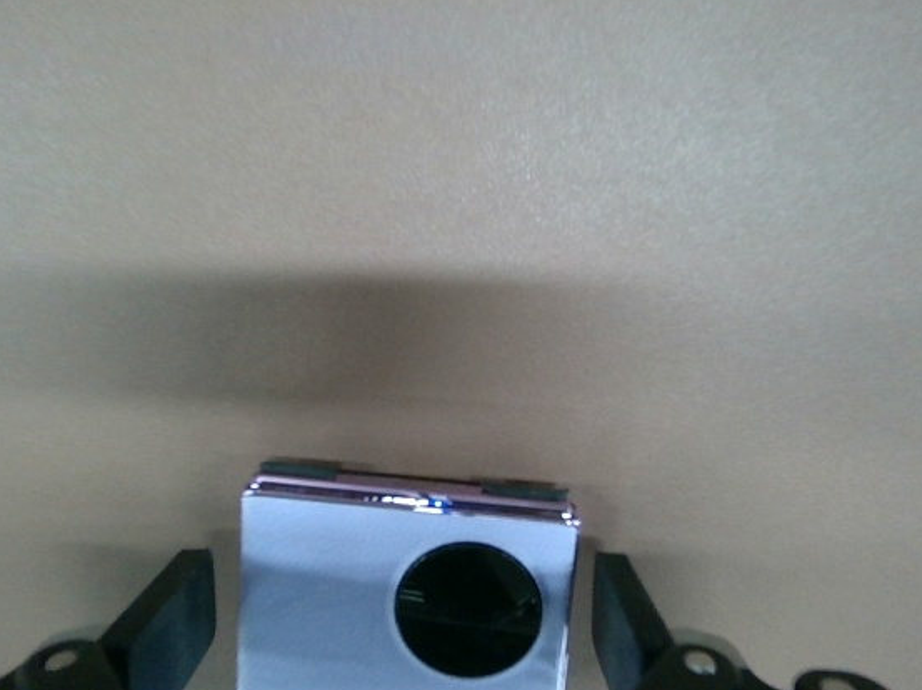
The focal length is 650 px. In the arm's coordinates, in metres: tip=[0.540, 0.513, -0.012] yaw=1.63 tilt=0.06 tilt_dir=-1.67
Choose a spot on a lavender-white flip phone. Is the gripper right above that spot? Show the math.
Lavender-white flip phone: pixel (334, 597)
Going straight down, the gripper lands at: (410, 565)
Gap right in the picture ≈ -0.013 m
Gap up in the picture ≈ 0.005 m, ignoring height (the point only appears below the landing spot because of the viewpoint)
Picture right, in the arm's axes = (cos(yaw), sin(yaw)) = (cos(1.63), sin(1.63)) = (-0.059, 0.998)
Picture up, in the arm's axes = (-sin(yaw), cos(yaw)) = (-0.998, -0.059)
Move = gap right × picture right + gap up × picture up = -0.013 × (-0.059, 0.998) + 0.005 × (-0.998, -0.059) = (-0.004, -0.013) m
New position = tip + move = (0.540, 0.513) + (-0.004, -0.013) = (0.536, 0.500) m
Length of the move = √((-0.004)² + (-0.013)²) = 0.014 m
Lined up (within 0.02 m)? 0.014 < 0.02, so yes
